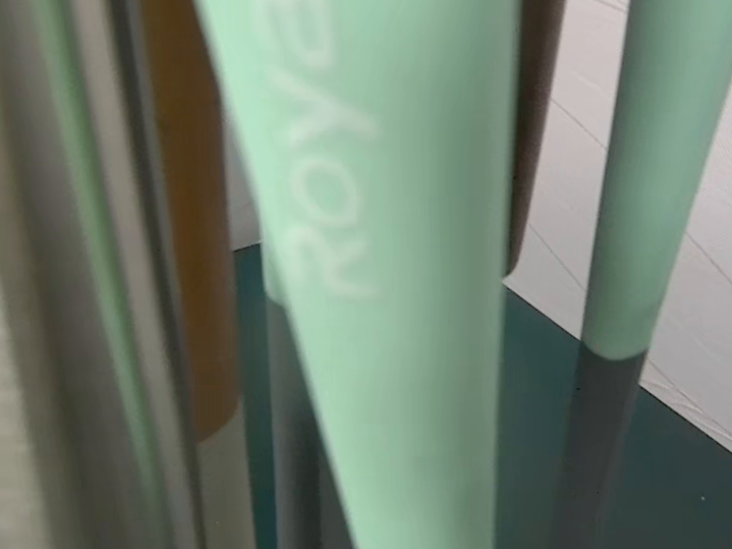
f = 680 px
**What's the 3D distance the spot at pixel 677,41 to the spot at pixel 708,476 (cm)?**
About 49 centimeters

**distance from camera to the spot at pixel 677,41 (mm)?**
About 72 millimeters

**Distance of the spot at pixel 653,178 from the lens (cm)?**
About 8 centimeters

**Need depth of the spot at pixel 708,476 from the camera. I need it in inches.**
About 19 inches

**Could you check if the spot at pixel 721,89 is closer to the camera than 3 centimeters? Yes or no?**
No

